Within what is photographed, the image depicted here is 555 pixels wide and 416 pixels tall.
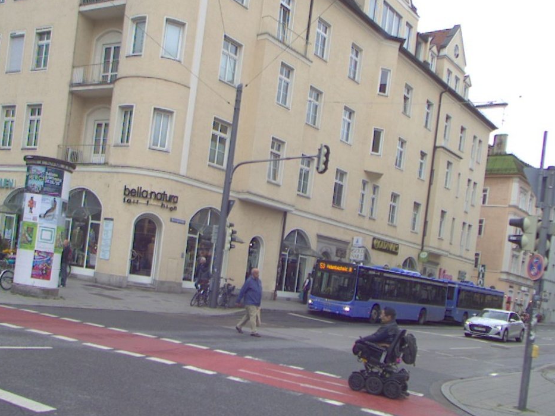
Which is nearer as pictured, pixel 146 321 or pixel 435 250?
pixel 146 321

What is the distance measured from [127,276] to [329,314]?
38.0ft

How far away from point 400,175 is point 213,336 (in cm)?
3172

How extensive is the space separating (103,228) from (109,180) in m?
2.03

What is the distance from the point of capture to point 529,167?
33.9 ft

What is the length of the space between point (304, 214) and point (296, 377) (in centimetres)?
2447

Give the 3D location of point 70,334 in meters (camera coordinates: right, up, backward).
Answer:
(-3.87, -2.27, -10.55)

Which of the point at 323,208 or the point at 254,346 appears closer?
the point at 254,346

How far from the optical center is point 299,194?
3360cm

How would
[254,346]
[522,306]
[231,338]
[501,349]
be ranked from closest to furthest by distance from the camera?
[254,346] → [231,338] → [501,349] → [522,306]

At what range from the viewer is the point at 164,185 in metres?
25.7

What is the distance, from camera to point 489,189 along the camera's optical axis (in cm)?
6672

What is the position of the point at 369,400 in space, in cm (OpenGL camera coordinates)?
(136, -274, -857)

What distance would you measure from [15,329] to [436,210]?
40833 mm

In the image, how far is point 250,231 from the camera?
99.3ft

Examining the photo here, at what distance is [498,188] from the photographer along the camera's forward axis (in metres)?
66.2

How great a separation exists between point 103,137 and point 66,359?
22225 mm

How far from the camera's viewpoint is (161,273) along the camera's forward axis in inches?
1001

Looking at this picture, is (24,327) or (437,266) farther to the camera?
(437,266)

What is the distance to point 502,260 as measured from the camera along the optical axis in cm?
6451

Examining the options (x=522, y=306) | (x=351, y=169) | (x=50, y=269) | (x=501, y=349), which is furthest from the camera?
(x=522, y=306)

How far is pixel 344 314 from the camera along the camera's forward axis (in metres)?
28.4

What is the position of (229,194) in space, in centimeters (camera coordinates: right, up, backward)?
(-195, 49, -2347)
